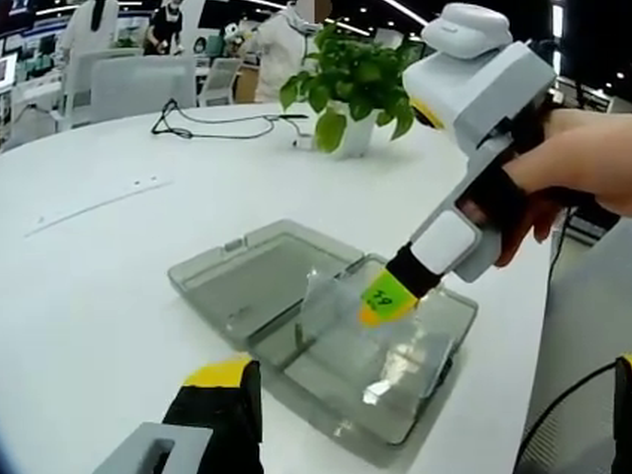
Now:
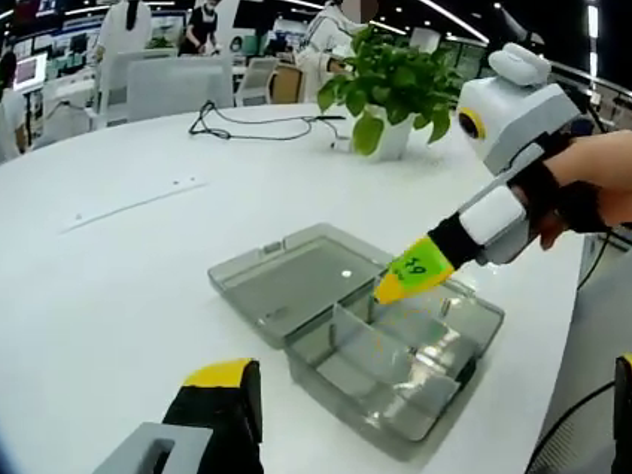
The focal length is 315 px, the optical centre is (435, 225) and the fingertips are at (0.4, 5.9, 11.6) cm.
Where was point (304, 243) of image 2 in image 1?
[267, 240]
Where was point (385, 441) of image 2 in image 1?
[362, 446]
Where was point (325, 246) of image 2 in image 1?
[289, 243]
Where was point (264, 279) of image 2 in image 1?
[227, 278]
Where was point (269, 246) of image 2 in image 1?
[230, 244]
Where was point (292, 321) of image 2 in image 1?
[256, 321]
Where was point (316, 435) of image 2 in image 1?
[290, 440]
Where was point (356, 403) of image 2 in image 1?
[329, 406]
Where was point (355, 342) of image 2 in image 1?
[323, 342]
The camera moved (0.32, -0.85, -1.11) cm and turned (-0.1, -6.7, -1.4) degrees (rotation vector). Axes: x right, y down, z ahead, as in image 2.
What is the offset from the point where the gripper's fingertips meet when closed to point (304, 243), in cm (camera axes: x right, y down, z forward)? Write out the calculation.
Match in image 1: (267, 240)
Lens distortion: too large to triangulate
Depth by eye ~ 32.6 cm
Right of the camera ~ -14.4 cm
Down from the camera ~ 2.1 cm
From the fingertips = (right, down, depth) - fingertips = (-14.4, 2.1, 32.6) - (0.4, 5.9, 11.6) = (-14.8, -3.8, 21.0) cm
If I closed now, would that point be between the fingertips? no
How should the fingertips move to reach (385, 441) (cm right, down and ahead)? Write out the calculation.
Match in image 1: (362, 446)
Lens distortion: too large to triangulate
Depth by eye ~ 18.0 cm
Right of the camera ~ -3.5 cm
Down from the camera ~ 15.2 cm
From the fingertips = (right, down, depth) - fingertips = (-3.5, 15.2, 18.0) - (0.4, 5.9, 11.6) = (-3.9, 9.3, 6.4) cm
If I closed now, would that point be between the fingertips? no
